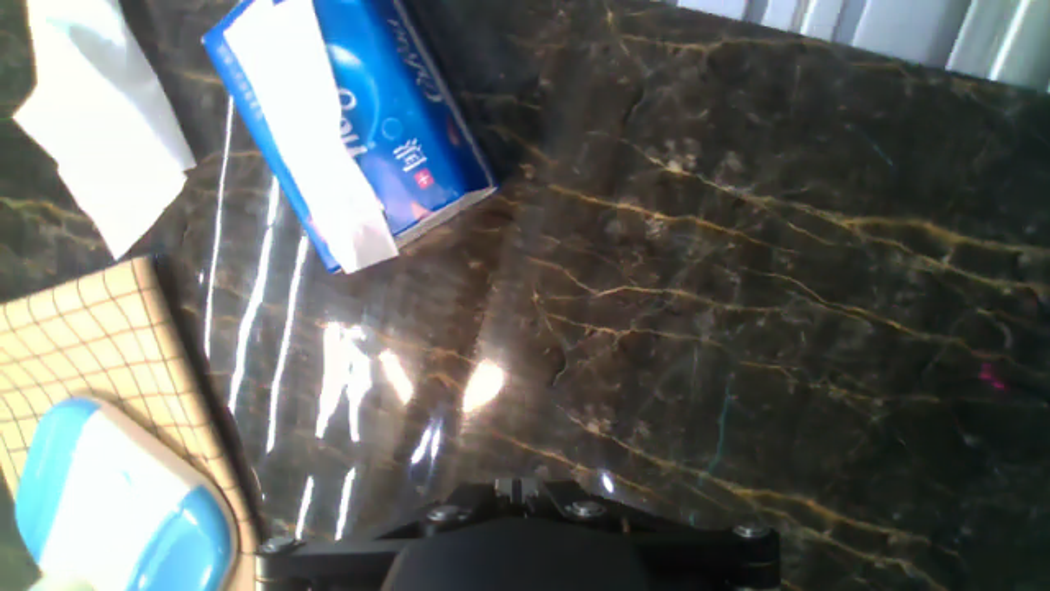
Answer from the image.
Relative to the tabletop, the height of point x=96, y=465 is three centimetres.
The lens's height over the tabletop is thirty-seven centimetres.
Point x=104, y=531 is three centimetres above the tabletop.
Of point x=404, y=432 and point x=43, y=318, point x=43, y=318 is higher.
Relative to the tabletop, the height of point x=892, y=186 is zero centimetres.
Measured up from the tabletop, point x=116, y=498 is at three centimetres.
